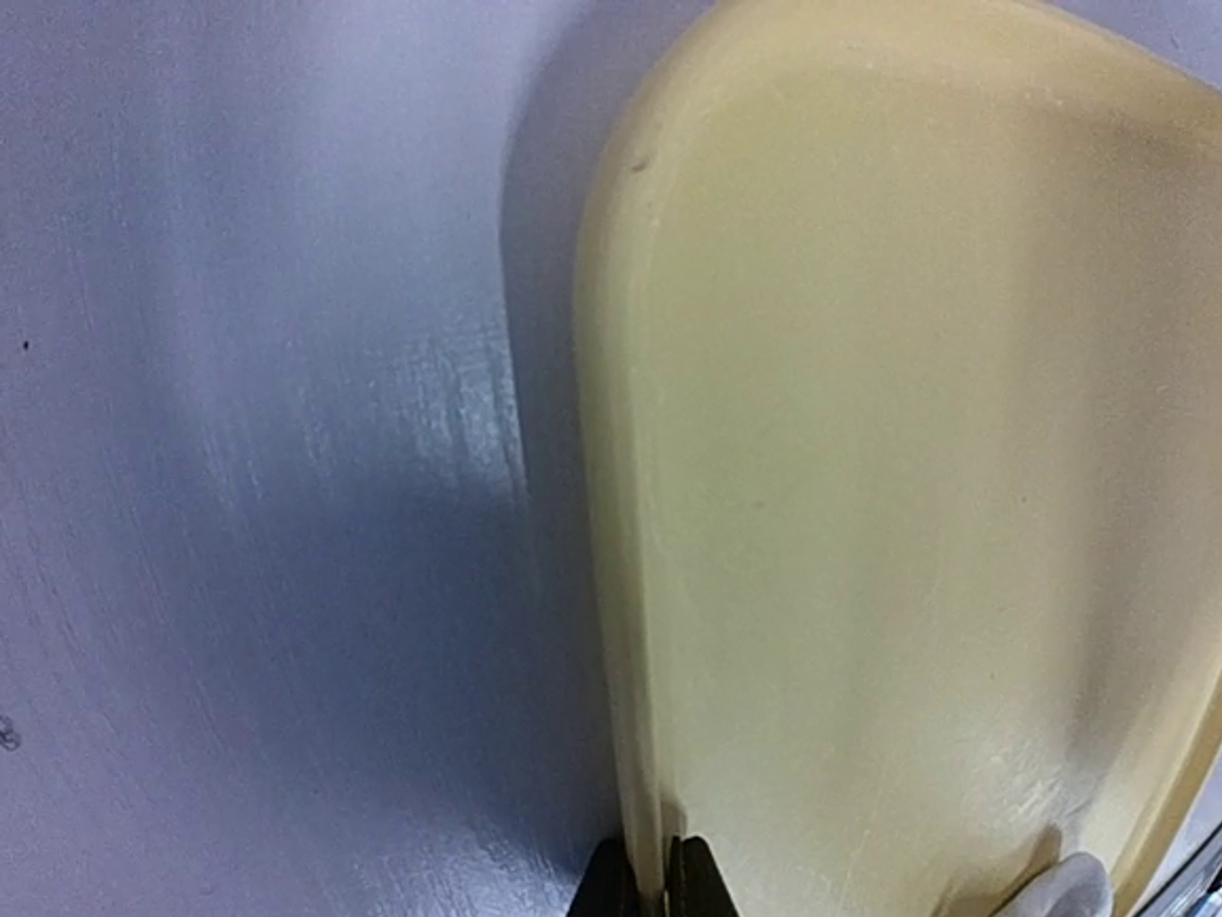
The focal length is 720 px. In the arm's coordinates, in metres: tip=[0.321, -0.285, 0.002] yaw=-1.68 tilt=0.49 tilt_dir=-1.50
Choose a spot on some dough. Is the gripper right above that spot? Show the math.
Dough: at (1059, 901)
Going straight down, the gripper lands at: (651, 845)
Offset right in the picture ≈ 0.122 m
Offset up in the picture ≈ -0.086 m
Picture right, in the arm's axes = (cos(yaw), sin(yaw)) = (cos(-1.68), sin(-1.68)) = (-0.109, -0.994)
Picture up, in the arm's axes = (-sin(yaw), cos(yaw)) = (0.994, -0.109)
Move = offset right × picture right + offset up × picture up = 0.122 × (-0.109, -0.994) + (-0.086) × (0.994, -0.109) = (-0.099, -0.112) m
New position = tip + move = (0.321, -0.285) + (-0.099, -0.112) = (0.222, -0.397) m
Length of the move = √((-0.099)² + (-0.112)²) = 0.149 m
Lined up (within 0.02 m)? 0.149 ≥ 0.02, so no
